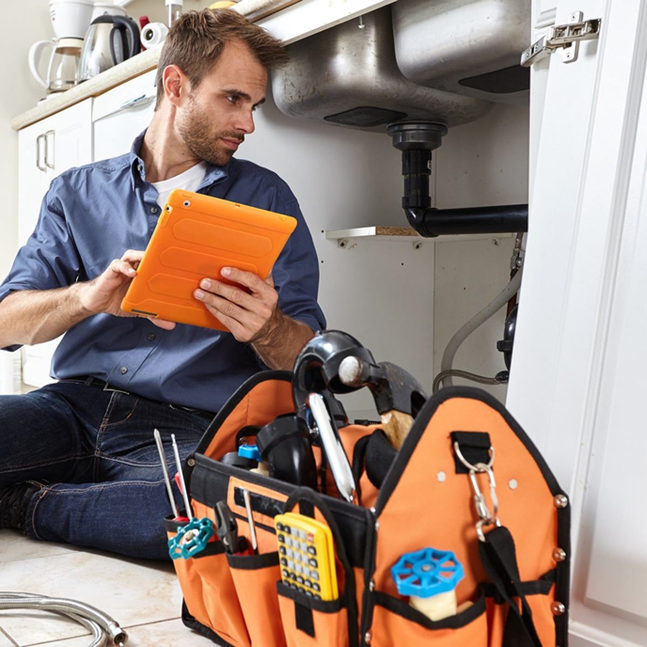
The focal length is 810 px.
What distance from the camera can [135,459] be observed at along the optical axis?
1.41 metres

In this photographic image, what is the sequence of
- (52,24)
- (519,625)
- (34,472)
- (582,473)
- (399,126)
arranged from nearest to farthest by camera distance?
(519,625) < (582,473) < (34,472) < (399,126) < (52,24)

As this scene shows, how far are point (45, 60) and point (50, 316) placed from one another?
1.87m

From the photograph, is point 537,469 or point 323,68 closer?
point 537,469

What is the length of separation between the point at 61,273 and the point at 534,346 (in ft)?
3.37

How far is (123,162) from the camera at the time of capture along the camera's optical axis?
1689 mm

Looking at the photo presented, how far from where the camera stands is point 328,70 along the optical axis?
5.15ft

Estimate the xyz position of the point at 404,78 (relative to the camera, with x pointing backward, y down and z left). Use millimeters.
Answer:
(-1572, -475, -156)

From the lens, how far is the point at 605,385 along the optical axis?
83 cm

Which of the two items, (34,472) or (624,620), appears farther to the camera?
(34,472)

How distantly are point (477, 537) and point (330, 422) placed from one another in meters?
0.18

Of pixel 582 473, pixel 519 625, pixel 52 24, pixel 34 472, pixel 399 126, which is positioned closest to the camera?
pixel 519 625

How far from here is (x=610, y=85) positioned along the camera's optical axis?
34.0 inches

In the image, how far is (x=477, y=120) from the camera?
1886mm

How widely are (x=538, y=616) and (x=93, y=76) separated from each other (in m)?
2.14

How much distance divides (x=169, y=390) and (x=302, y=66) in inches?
27.3

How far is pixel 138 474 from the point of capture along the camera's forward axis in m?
1.36

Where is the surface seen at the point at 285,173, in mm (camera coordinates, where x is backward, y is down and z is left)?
(-1780, -329, 83)

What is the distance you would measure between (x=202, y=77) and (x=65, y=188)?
0.36m

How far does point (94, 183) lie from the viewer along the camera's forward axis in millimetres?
1655

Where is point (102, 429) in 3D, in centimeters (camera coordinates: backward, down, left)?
(-147, 19, 40)

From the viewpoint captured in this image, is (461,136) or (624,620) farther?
(461,136)

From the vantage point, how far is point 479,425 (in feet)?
2.33
